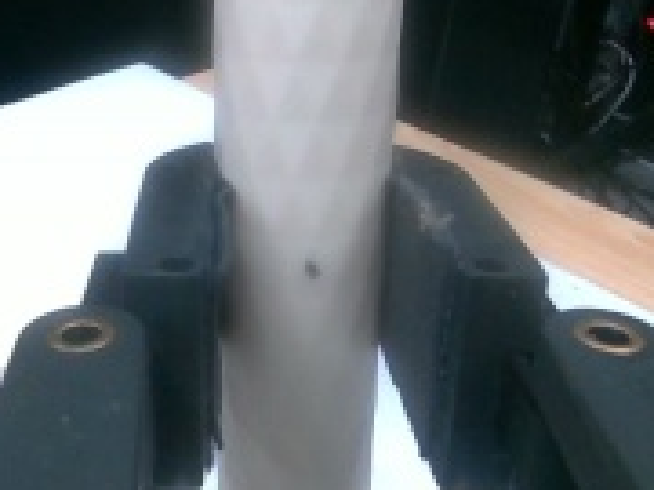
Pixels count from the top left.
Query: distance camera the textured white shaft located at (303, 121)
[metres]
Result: The depth is 0.090 m.
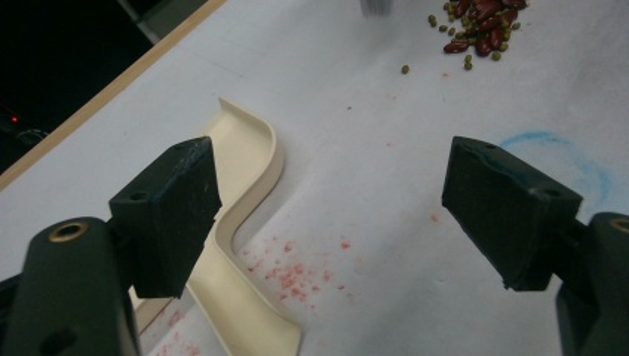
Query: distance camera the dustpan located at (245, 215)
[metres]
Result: The depth is 0.194 m.
